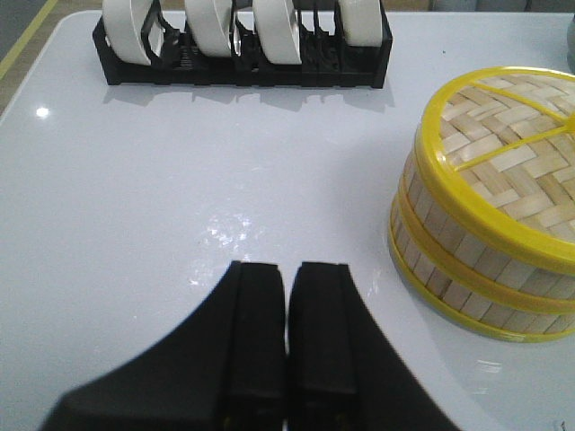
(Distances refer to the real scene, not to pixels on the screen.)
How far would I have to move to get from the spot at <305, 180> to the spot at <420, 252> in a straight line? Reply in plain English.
Estimated: 17.7 cm.
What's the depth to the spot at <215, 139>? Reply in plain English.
Close to 57.2 cm.
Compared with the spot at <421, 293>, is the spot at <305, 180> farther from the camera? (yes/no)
Yes
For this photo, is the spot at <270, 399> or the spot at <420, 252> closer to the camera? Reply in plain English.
The nearer one is the spot at <270, 399>.
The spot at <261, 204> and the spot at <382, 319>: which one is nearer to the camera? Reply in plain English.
That would be the spot at <382, 319>.
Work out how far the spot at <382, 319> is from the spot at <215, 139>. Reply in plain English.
approx 30.7 cm
